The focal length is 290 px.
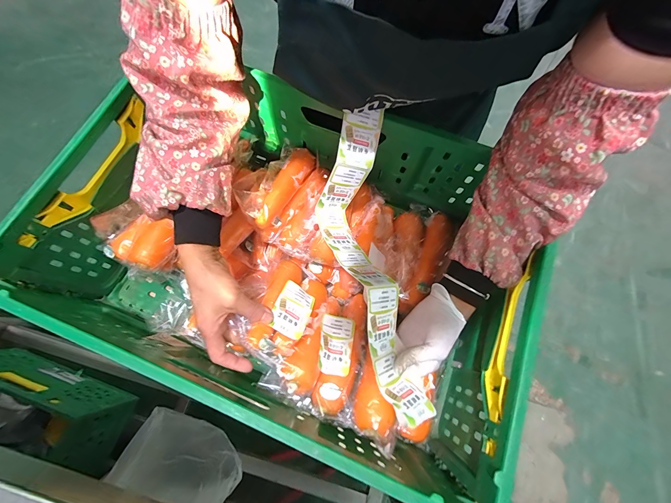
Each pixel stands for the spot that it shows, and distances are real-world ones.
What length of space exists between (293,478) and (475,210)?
0.936 m

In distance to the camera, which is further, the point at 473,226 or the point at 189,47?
the point at 473,226

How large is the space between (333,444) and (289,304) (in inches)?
6.75

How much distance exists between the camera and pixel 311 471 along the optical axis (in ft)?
2.831

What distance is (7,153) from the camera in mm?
1270

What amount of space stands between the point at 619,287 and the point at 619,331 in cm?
17.7

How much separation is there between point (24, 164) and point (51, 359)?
990 mm

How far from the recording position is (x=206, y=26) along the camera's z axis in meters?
0.256

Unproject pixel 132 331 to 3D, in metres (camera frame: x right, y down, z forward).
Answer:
(-0.298, 0.117, 0.421)

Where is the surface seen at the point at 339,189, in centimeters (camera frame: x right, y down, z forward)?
(0.5, -8.8, 41.0)

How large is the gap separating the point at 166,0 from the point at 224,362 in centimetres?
35.0

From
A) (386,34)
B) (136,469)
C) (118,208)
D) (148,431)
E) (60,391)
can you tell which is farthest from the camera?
(60,391)

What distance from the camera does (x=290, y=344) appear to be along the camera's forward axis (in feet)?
1.170

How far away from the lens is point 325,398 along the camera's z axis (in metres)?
0.350

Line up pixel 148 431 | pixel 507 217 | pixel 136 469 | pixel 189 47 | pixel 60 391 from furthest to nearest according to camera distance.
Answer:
1. pixel 60 391
2. pixel 148 431
3. pixel 136 469
4. pixel 507 217
5. pixel 189 47

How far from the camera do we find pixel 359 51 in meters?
0.243

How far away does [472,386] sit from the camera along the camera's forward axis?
379mm

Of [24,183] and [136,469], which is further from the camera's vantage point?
[24,183]

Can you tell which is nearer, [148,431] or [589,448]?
[148,431]

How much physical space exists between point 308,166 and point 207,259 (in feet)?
0.814

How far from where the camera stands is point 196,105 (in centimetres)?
30.1

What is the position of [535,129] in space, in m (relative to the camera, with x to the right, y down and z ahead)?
(0.189, -0.115, 0.270)

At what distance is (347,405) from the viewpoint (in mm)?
343
